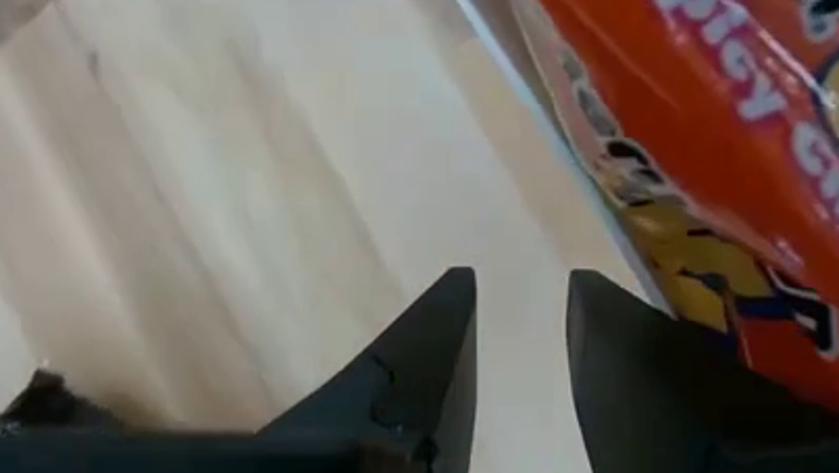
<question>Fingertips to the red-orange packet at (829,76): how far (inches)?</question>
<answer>2.4</answer>
